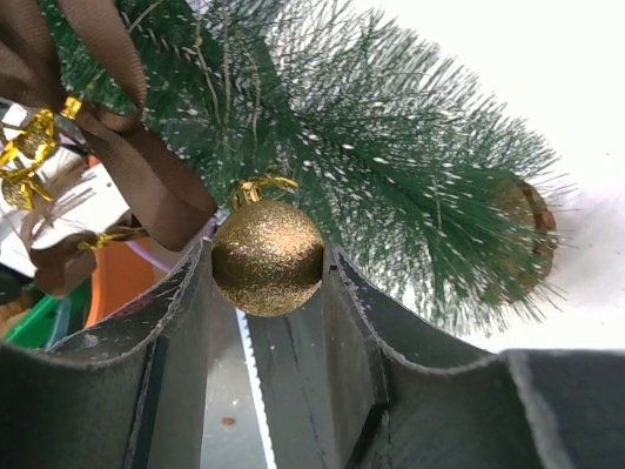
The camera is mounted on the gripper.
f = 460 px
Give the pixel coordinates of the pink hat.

This photo doesn't show any pink hat.

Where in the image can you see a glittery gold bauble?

[268, 263]

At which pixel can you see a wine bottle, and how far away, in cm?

There isn't a wine bottle in this view.

